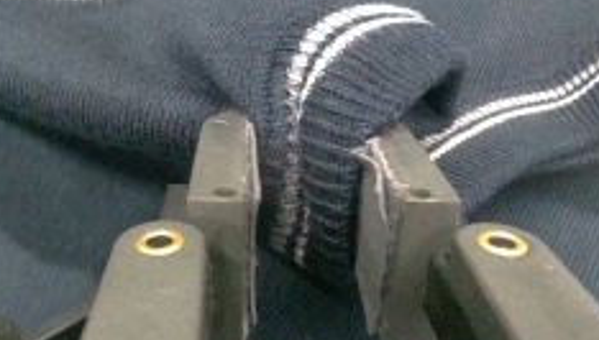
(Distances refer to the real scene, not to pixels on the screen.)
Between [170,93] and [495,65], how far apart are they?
0.100m

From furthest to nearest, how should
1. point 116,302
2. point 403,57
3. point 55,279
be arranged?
point 55,279 → point 403,57 → point 116,302

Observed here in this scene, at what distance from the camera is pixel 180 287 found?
2.49 inches

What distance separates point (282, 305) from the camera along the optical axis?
0.440 feet

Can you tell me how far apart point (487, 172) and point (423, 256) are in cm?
6.1

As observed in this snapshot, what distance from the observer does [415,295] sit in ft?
0.276

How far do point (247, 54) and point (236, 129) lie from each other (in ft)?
0.090

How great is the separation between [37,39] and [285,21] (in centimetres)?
8.7

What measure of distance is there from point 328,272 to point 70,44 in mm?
105

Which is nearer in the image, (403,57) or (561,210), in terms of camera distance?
(403,57)

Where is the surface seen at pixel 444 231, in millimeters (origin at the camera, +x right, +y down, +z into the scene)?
(20, 8, 80)

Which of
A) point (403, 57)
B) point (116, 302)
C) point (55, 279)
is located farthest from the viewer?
point (55, 279)

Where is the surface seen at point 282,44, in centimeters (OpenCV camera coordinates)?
(-0.4, -2.6, 11.5)

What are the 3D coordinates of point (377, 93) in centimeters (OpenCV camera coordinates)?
(1.4, -1.4, 10.3)

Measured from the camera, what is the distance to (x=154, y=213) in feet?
0.501

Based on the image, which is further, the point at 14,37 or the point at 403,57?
the point at 14,37

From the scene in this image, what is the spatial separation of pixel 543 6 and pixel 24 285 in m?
0.177

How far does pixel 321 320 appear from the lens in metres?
0.132

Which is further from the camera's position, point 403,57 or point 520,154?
point 520,154

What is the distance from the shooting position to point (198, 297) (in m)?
0.062

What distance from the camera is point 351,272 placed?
0.371 ft

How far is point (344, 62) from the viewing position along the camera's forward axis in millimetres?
105

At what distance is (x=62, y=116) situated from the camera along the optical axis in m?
0.149
